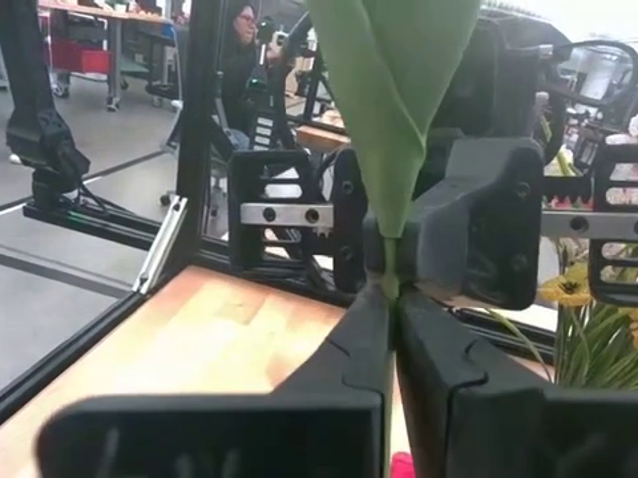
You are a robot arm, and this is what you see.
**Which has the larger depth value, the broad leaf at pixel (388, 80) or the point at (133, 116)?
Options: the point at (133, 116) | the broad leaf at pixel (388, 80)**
the point at (133, 116)

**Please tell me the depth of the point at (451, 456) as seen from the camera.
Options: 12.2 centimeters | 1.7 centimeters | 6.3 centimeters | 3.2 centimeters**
6.3 centimeters

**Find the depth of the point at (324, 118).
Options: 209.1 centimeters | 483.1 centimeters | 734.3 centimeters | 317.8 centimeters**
209.1 centimeters

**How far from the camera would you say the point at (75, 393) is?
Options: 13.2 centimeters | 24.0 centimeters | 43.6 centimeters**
43.6 centimeters

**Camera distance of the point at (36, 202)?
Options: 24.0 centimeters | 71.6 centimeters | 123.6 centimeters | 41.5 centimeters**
71.6 centimeters

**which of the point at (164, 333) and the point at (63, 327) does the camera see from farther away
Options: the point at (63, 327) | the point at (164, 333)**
the point at (63, 327)

